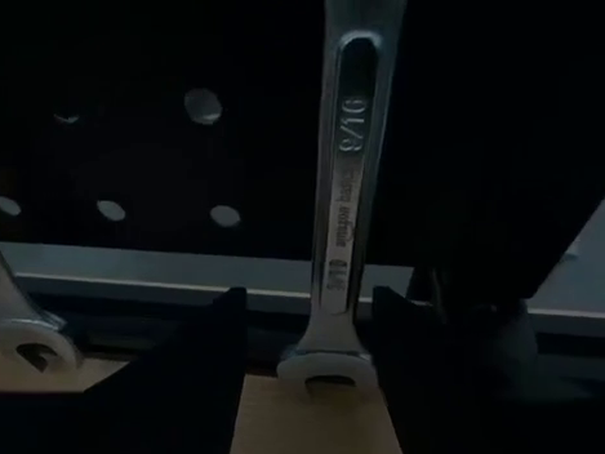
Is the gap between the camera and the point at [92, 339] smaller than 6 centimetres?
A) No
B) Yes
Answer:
A) No
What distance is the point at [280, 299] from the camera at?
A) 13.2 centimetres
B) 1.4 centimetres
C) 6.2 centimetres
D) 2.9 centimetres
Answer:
A) 13.2 centimetres
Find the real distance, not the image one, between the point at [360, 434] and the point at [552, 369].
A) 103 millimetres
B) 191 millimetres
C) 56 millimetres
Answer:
C) 56 millimetres
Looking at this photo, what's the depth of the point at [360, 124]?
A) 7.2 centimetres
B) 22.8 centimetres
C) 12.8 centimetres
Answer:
A) 7.2 centimetres
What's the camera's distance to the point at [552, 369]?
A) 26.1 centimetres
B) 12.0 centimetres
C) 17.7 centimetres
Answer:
B) 12.0 centimetres
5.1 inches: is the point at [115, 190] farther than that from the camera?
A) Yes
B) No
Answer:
B) No
